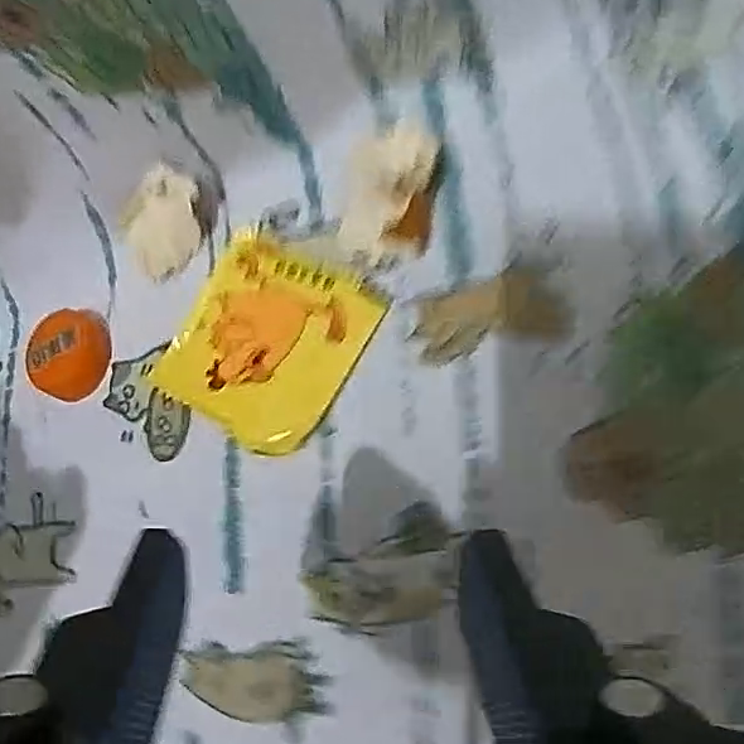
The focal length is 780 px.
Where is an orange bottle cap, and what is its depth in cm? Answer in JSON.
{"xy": [69, 354], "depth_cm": 24.7}
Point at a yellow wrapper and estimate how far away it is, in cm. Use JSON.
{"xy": [271, 346], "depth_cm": 22.5}
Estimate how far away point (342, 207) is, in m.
0.234
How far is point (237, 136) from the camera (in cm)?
23.5
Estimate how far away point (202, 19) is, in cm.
18.5
